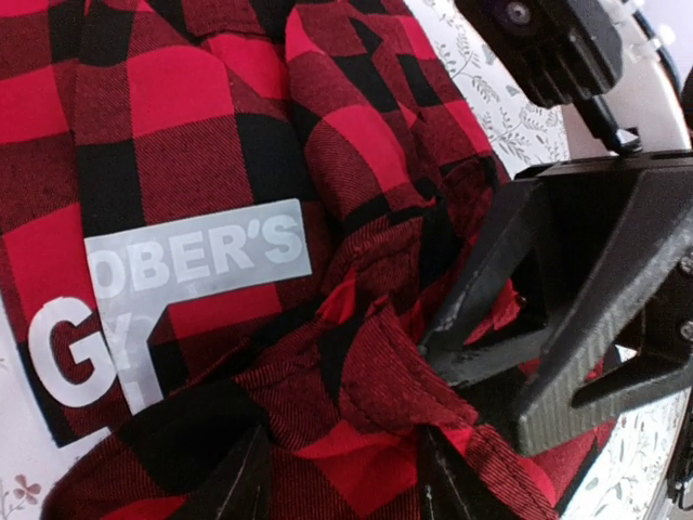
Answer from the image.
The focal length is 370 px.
<question>how much do we shift the wrist sideways to center the fingers on the tartan at x=153, y=113</question>
<answer>Around 0.069 m left.</answer>
<question>Relative to where the hand is now, is the grey printed label left or right?</question>
<answer>Going by the photo, left.</answer>
<question>Vertical offset of the grey printed label w.r.t. gripper axis, gripper frame.</question>
<answer>Move 0.035 m up.</answer>
<question>How far up or down in the gripper frame must the TCP shift to be aligned with the tartan at x=153, y=113?</question>
<answer>It's 0.084 m up.</answer>
